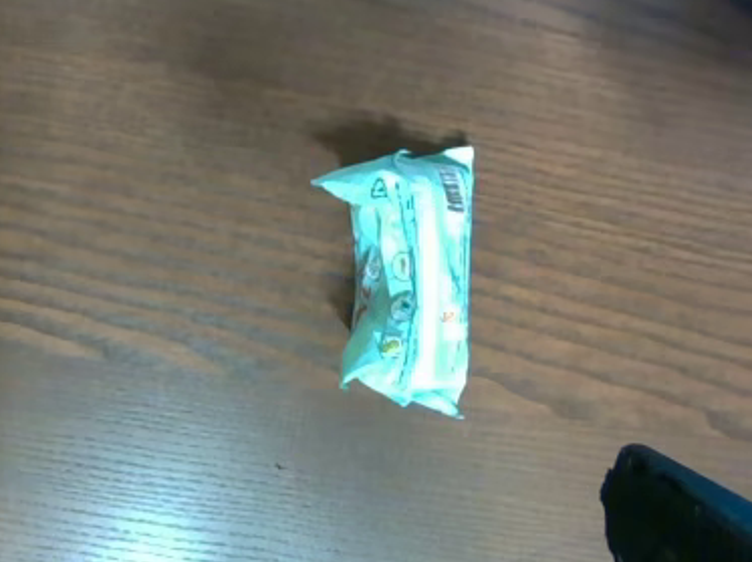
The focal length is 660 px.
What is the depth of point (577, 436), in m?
0.323
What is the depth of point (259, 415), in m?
0.315
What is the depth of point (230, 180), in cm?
32.1
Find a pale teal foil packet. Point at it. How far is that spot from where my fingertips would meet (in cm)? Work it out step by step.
Where the fingertips would meet: pixel (276, 485), depth ≈ 9.5 cm
Pale teal foil packet: pixel (406, 190), depth ≈ 28.3 cm
Forward = object depth − fingertip depth = 28.3 − 9.5 = 18.8 cm
Right of the fingertips ≈ 5.4 cm
Down from the fingertips ≈ -6.1 cm
Straight-line distance = √(forward² + right² + down²) = √(18.8² + 5.4² + (-6.1)²) = 20.5 cm
